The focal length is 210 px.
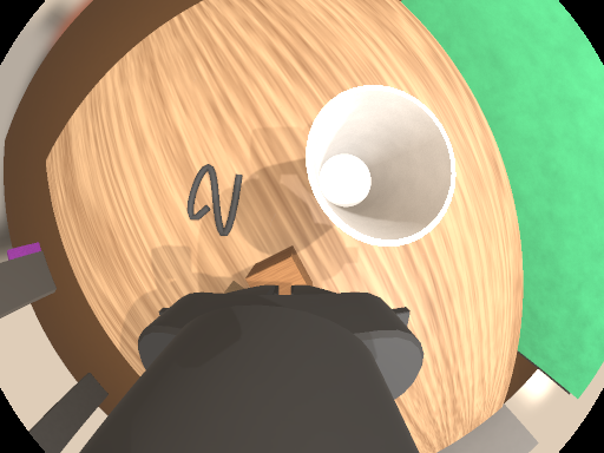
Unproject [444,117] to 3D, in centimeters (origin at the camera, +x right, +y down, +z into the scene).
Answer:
(15.5, -11.9, 17.5)

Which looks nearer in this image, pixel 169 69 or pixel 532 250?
pixel 169 69

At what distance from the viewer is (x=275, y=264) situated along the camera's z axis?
0.151 metres

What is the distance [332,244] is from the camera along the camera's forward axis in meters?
0.190

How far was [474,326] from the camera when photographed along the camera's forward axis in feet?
0.684

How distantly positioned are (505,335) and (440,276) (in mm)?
250

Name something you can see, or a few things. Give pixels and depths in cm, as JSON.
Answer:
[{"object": "cup", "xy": [380, 165], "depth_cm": 15.6}, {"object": "cube", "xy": [280, 271], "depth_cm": 15.2}]

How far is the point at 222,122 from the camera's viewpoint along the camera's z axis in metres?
0.174

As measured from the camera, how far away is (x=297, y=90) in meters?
0.172

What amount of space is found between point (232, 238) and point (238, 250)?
0.012 meters

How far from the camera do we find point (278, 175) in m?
0.182

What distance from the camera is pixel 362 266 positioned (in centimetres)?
19.3

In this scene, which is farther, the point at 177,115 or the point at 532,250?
the point at 532,250

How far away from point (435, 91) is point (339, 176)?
15.9 centimetres

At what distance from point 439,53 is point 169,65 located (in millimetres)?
327

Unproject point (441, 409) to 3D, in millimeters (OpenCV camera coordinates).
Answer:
(269, 352, 235)

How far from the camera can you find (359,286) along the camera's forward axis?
196 millimetres
